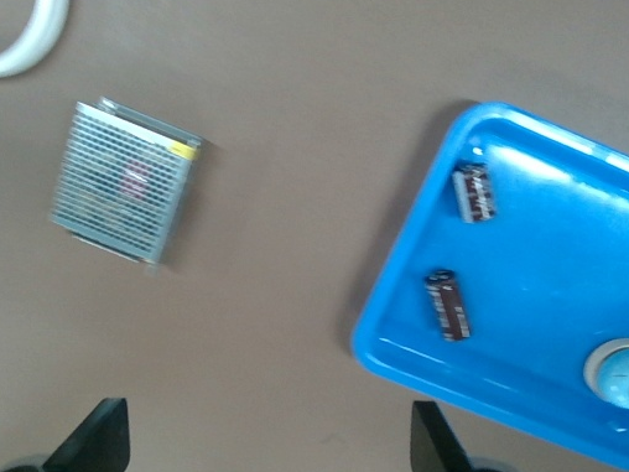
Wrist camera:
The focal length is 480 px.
The camera is separated from the surface at (221, 229) by 0.45 meters.
The camera is separated from the surface at (89, 222) by 0.42 meters.
The camera is separated from the capacitors at pixel (447, 304) by 0.43 meters.
The camera is separated from the surface at (466, 103) by 0.42 meters.
The camera is separated from the surface at (433, 428) by 0.13 meters.
The camera is separated from the surface at (431, 175) by 0.40 meters.
The camera sees the surface at (372, 56) at a depth of 0.41 meters.
The picture puts the surface at (130, 222) at a depth of 0.42 meters.
